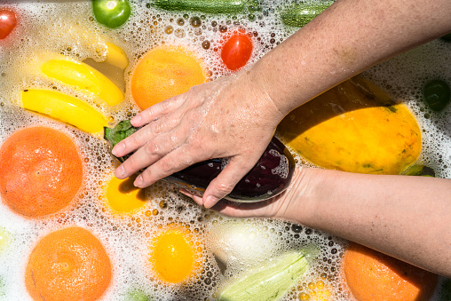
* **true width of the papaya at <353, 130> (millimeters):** 100
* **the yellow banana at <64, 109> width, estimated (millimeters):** 30
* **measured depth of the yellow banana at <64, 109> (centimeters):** 68
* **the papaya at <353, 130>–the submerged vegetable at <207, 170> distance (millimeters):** 164
